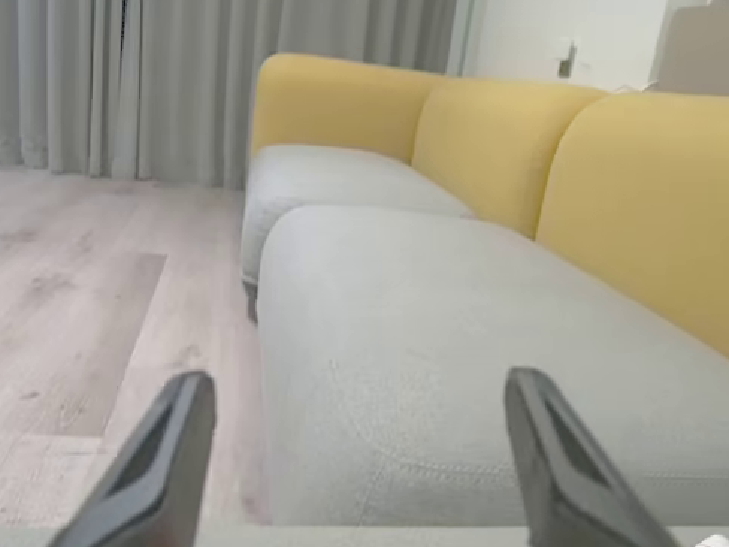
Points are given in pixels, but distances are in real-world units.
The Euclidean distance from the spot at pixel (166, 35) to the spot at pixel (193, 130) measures 0.44 m.
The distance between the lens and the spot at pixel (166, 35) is 3.42 m.
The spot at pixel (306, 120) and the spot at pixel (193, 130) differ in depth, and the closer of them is the spot at pixel (306, 120).
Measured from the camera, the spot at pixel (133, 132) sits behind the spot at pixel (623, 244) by 2.19 m.
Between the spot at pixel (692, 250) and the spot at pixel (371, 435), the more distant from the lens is the spot at pixel (692, 250).
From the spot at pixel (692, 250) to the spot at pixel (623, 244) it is 0.20 m.
